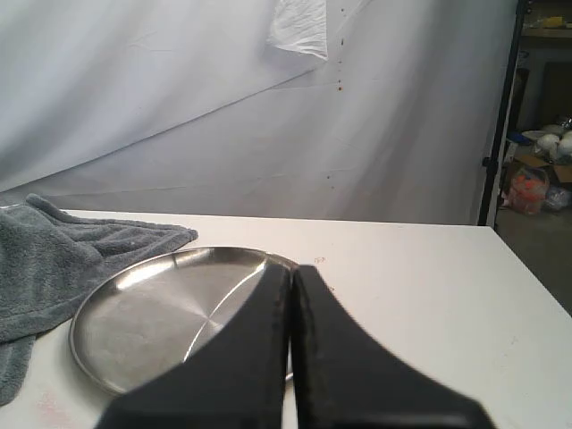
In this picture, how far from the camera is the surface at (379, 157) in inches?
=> Around 48.2 inches.
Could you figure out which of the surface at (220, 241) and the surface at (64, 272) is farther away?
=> The surface at (220, 241) is further away.
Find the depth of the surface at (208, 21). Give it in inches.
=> 42.6 inches from the camera.
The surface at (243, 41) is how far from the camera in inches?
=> About 43.4 inches from the camera.
